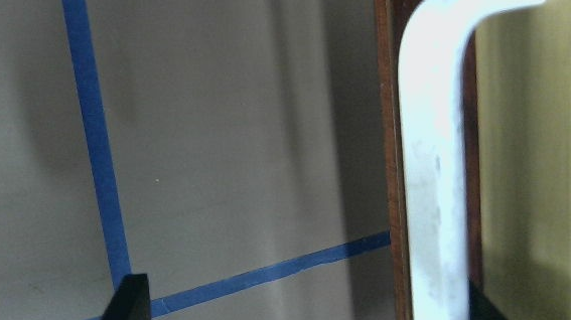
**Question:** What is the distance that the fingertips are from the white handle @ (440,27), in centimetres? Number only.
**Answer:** 9.7

